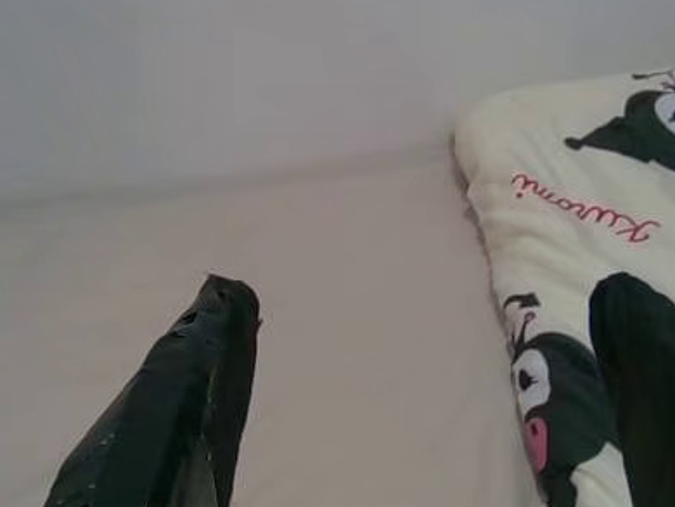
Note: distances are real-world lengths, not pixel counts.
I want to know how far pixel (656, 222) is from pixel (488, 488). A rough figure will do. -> 32 cm
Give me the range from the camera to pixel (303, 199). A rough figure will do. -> 89 cm
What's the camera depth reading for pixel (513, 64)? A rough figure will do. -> 89 cm
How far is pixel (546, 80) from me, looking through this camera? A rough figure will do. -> 90 cm
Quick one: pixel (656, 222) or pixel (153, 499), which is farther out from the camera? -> Pixel (656, 222)
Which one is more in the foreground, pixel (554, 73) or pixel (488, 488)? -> Pixel (488, 488)
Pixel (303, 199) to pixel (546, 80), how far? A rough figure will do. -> 35 cm
